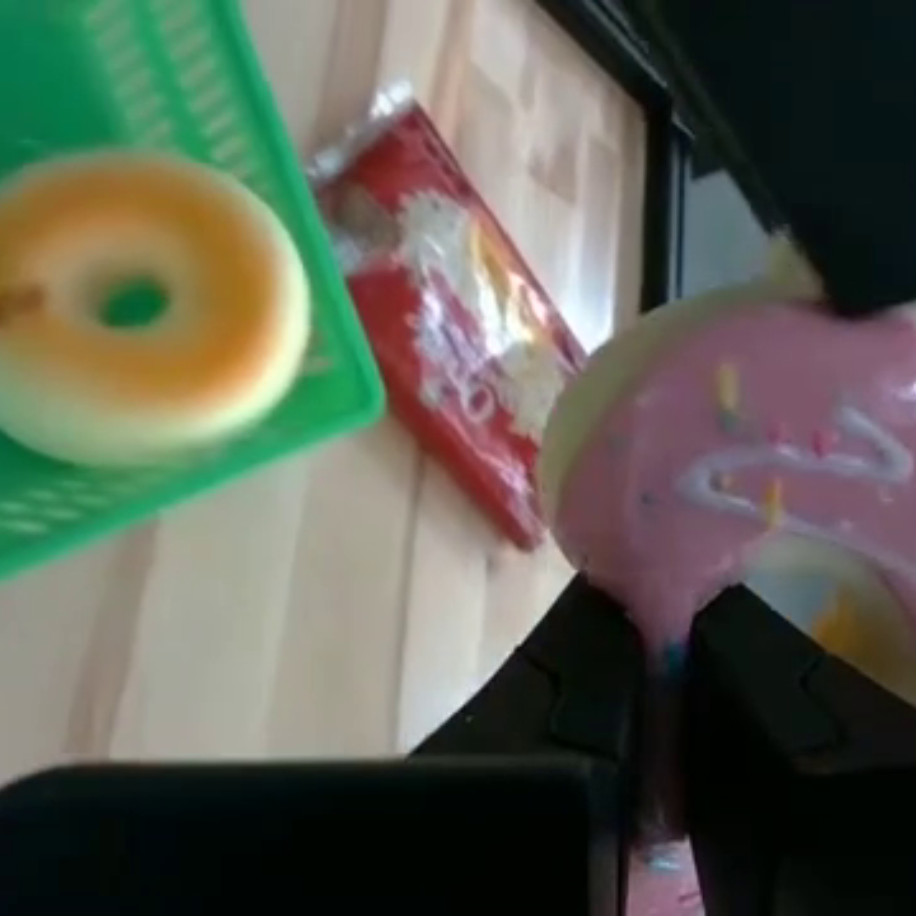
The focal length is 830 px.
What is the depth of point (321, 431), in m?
0.219
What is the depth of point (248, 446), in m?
0.206
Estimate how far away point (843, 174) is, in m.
0.074
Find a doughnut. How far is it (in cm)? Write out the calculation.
Location: (110, 230)
Edges: (120, 153), (120, 464)
Apparent size = 464 - 153 = 311 px
Physical size ≈ 7.7 cm
Distance = focal length · physical size / apparent size = 830 · 7.7 / 311 = 20.5 cm
